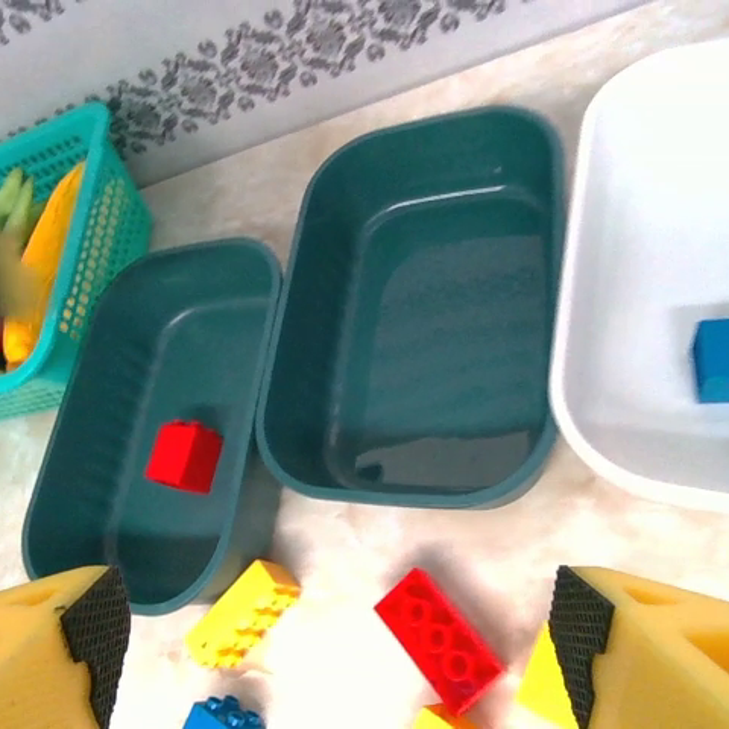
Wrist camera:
Left or right of the claw is the white tub at pixel (580, 304)?
Right.
what is distance of the white tub at pixel (580, 304) to the camera
Write numbers in words.
Twelve inches.
